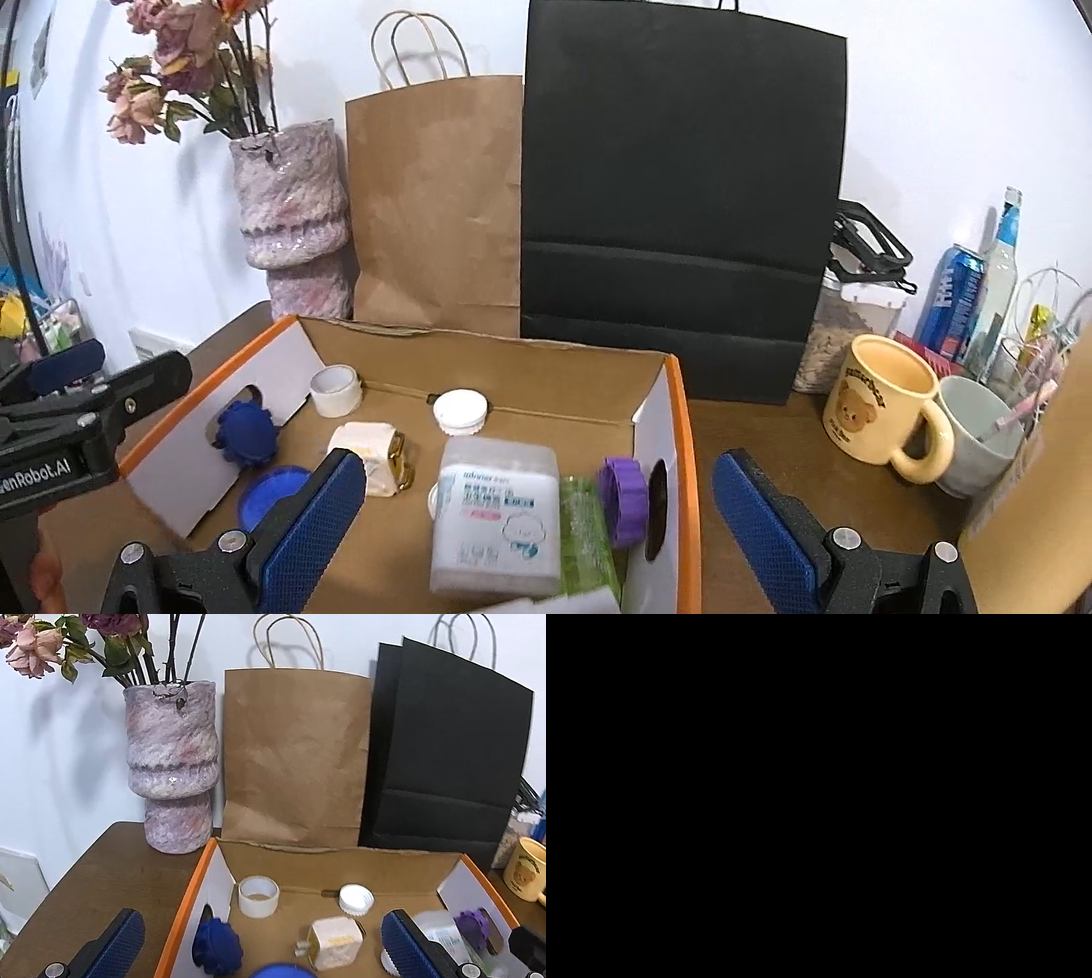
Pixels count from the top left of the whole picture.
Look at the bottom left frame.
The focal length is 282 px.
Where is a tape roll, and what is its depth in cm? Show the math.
Location: (258, 896)
Endpoints: (259, 875), (259, 919)
Span in pixels = 919 − 875 = 44 px
Real span ≈ 4.9 cm
Distance = focal length × real span / span in pixels = 282 × 4.9 / 44 = 31.4 cm
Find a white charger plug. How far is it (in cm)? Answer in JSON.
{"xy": [335, 945], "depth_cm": 22.2}
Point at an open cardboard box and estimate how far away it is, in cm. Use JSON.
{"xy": [177, 936], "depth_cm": 18.7}
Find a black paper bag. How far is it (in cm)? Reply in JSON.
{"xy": [447, 758], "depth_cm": 30.1}
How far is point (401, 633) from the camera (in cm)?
31.3
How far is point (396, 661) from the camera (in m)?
0.272
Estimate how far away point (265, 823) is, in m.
0.406
